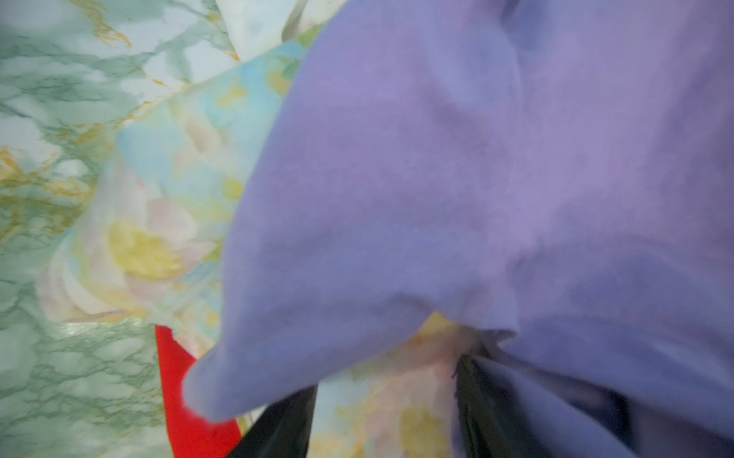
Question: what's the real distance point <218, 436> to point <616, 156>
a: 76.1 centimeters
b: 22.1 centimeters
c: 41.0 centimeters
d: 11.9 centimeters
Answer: b

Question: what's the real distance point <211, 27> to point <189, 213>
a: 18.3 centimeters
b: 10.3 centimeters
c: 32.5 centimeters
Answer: a

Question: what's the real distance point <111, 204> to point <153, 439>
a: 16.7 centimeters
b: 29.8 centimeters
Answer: a

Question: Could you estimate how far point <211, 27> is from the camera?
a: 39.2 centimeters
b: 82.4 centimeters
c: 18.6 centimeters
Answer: c

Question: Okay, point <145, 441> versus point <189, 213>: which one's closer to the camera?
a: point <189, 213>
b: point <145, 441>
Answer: a

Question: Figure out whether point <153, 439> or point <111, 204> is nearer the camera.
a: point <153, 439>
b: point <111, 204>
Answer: b

